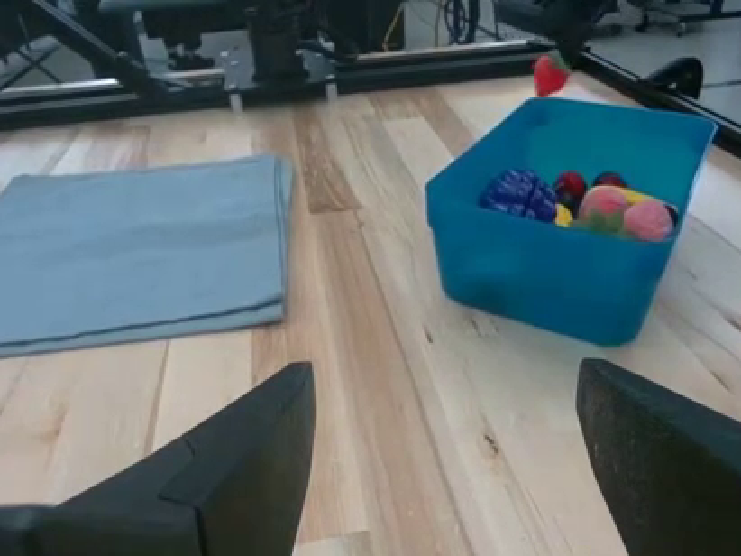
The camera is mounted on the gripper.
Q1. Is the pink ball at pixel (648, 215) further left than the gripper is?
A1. no

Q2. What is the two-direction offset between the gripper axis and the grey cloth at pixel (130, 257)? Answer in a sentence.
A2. Move 18.5 centimeters to the left and 6.6 centimeters down.

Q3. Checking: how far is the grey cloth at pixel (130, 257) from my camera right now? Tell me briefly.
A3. Depth: 38.8 centimeters.

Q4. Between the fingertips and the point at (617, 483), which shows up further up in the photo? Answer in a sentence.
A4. The fingertips are further up in the photo.

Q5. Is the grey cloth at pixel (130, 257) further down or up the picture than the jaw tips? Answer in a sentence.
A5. The grey cloth at pixel (130, 257) is further up in the picture.

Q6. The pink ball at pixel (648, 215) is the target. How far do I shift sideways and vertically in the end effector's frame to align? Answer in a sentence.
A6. The in-plane displacement from the gripper axis to the pink ball at pixel (648, 215) amounts to 13.5 centimeters to the right and 2.6 centimeters down.

